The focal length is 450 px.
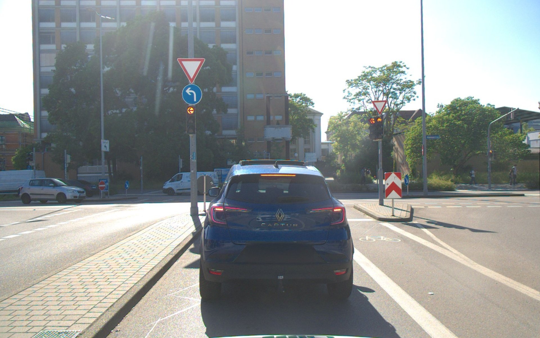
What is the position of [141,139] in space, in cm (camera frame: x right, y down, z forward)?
(-1456, -277, 4973)

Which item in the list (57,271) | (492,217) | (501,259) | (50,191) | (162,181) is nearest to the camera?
(57,271)

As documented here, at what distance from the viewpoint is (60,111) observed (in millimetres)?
51381

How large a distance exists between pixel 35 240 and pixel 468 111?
4166 cm

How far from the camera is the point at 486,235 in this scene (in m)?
10.4

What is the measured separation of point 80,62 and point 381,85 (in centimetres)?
4062

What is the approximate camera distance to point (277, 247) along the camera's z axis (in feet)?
16.0

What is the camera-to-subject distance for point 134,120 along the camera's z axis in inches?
1960

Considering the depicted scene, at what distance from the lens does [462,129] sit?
137 ft

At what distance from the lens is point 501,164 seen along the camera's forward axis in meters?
50.4

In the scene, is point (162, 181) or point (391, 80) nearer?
point (162, 181)

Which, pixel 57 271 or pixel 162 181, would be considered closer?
pixel 57 271

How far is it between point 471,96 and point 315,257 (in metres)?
47.9

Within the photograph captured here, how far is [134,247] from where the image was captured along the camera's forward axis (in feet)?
26.4

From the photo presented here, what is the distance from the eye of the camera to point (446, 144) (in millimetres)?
42809

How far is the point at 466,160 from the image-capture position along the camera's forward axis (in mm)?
56121

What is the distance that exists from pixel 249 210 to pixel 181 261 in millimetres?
3006

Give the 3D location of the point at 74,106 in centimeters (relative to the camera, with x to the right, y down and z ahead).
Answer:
(-2193, -624, 4975)

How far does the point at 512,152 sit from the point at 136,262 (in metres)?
49.5

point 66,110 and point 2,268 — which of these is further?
point 66,110

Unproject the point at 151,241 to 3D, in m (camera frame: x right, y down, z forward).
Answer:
(-2.36, 1.36, 8.69)

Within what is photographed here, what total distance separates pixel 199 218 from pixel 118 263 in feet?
20.1

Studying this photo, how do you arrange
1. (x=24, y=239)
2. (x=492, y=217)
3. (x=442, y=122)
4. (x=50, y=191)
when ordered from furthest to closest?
(x=442, y=122) → (x=50, y=191) → (x=492, y=217) → (x=24, y=239)
